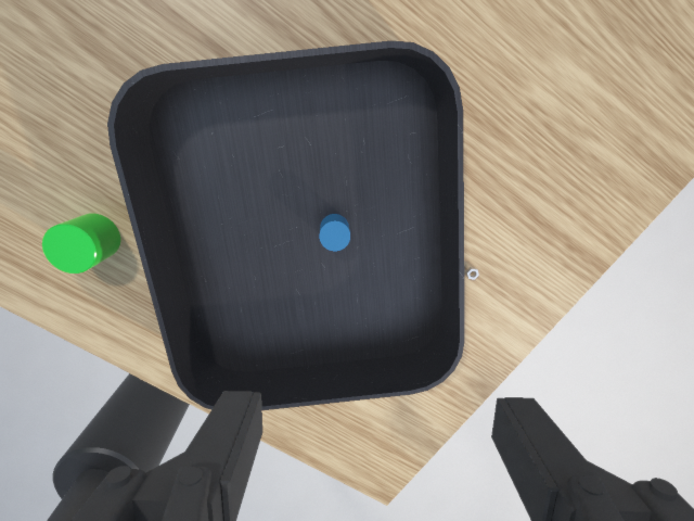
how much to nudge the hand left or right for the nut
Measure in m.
0.105 m to the right
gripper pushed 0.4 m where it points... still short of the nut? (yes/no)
no
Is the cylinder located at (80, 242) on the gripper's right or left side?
left
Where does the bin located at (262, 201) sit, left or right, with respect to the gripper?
left
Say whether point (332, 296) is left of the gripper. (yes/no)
yes
